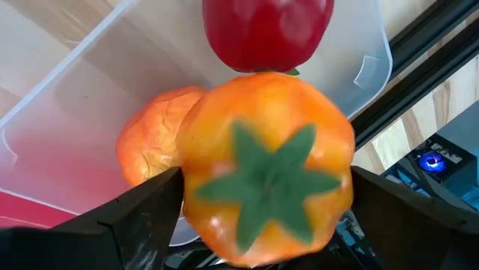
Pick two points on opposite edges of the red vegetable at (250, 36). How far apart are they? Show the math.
True span ≈ 5.7 cm
Edges: (206, 36), (322, 36)
Span in the image = 322 − 206 = 116 px
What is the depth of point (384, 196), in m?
0.081
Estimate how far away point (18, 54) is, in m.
0.132
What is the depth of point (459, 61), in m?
0.243
